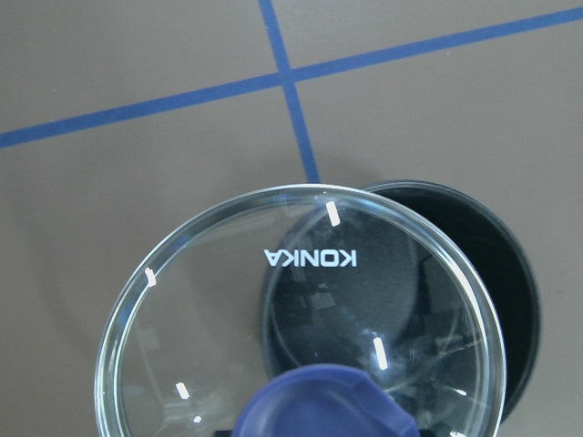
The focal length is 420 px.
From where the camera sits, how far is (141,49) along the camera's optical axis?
309 mm

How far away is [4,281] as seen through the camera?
30.0 centimetres

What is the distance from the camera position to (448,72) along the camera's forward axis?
341 millimetres

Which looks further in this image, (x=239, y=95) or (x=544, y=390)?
(x=544, y=390)

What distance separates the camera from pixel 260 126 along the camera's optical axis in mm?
322

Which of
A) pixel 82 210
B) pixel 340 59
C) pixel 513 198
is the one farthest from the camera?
pixel 513 198

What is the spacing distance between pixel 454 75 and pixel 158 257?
0.901 ft

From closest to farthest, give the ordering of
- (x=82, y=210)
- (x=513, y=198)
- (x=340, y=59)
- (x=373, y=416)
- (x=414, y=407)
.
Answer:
(x=373, y=416) < (x=414, y=407) < (x=82, y=210) < (x=340, y=59) < (x=513, y=198)

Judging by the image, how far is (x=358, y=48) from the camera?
331 millimetres

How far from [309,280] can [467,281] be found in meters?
0.088

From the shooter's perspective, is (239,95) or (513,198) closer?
(239,95)

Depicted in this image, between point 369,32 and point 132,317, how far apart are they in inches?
10.62

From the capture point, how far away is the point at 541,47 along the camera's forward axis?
0.351m

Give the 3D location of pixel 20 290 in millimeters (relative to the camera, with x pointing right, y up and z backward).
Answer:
(-194, -51, -301)

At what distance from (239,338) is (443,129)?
0.743 feet

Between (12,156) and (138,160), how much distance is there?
87 mm

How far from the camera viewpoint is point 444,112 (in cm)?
34.1

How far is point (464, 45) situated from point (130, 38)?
260mm

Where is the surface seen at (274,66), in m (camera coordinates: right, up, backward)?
(-0.013, 0.118, -0.322)

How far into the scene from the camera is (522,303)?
0.296m

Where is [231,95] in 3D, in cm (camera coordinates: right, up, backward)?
(-4.5, 9.4, -31.8)

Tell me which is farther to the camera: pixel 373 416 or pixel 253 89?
pixel 253 89

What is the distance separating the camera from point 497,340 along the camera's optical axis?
21.4 cm
